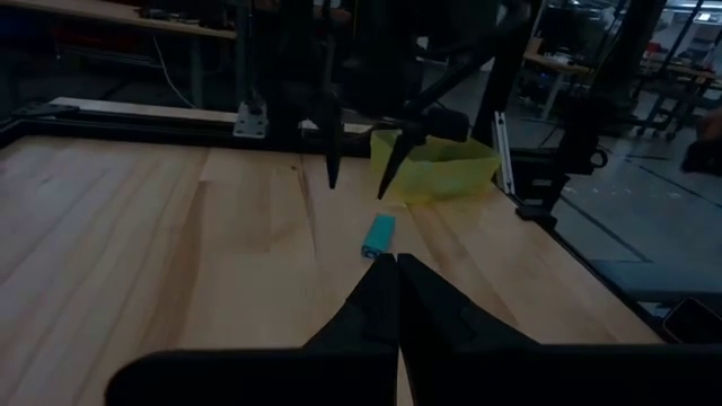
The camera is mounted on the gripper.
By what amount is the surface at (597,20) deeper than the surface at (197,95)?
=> roughly 3.2 ft
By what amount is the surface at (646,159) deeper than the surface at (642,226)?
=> roughly 5.2 ft
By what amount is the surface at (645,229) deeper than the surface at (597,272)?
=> roughly 7.1 ft
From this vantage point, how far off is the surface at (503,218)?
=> roughly 1.8 ft
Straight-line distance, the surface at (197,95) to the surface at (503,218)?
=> roughly 9.1 ft
